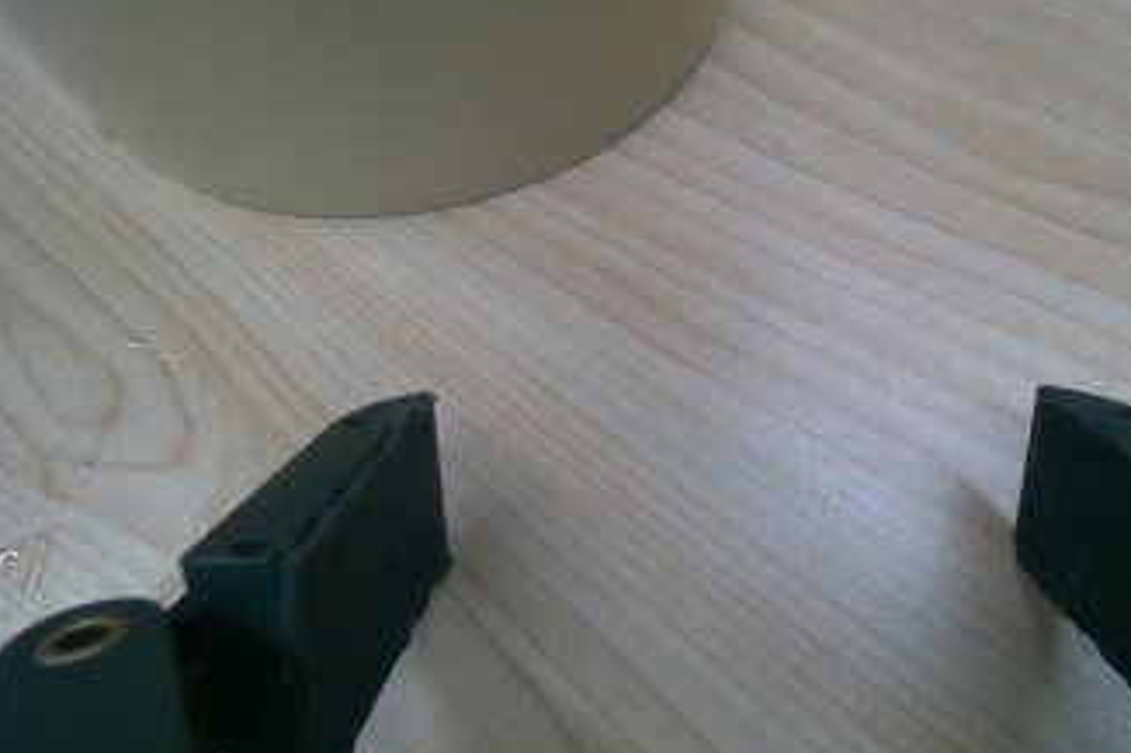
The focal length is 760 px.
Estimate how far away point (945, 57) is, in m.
0.15
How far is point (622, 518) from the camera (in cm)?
10.4
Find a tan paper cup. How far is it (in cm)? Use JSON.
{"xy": [320, 88], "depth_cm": 10.4}
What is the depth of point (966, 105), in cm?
14.3
